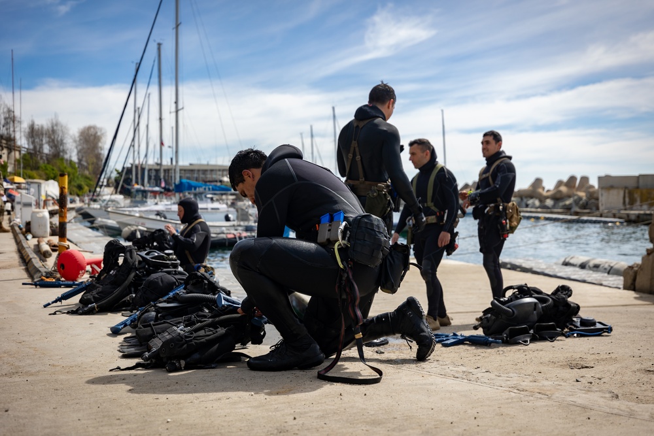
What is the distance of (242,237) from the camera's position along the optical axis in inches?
1046

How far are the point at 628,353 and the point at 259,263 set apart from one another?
8.52 feet

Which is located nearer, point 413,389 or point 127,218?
point 413,389

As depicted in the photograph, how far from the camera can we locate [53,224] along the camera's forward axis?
21812 mm

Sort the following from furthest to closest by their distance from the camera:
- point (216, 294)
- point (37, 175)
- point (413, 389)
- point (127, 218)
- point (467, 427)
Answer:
point (37, 175) → point (127, 218) → point (216, 294) → point (413, 389) → point (467, 427)

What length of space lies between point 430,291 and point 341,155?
1562 mm

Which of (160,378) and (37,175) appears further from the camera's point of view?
(37,175)

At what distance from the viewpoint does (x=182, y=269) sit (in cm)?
599

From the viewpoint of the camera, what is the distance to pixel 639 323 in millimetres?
5359

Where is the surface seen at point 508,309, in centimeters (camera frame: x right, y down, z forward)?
(147, 74, 476)

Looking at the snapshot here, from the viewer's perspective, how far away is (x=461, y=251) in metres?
27.0

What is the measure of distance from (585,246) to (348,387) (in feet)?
115

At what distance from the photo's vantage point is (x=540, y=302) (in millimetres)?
5012

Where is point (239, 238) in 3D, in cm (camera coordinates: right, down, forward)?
(-382, 89, 2580)

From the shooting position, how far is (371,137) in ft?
16.6

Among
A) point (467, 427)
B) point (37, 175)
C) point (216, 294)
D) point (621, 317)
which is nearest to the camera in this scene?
point (467, 427)

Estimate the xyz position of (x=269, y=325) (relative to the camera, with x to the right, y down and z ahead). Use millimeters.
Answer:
(-553, 1026, 5633)

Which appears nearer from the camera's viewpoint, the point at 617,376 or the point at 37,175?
the point at 617,376

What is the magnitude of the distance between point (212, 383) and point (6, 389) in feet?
3.33

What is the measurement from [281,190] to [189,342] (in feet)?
3.55

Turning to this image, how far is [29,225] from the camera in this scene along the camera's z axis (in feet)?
64.1

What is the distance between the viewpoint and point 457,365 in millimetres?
3814

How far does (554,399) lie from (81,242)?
1697cm
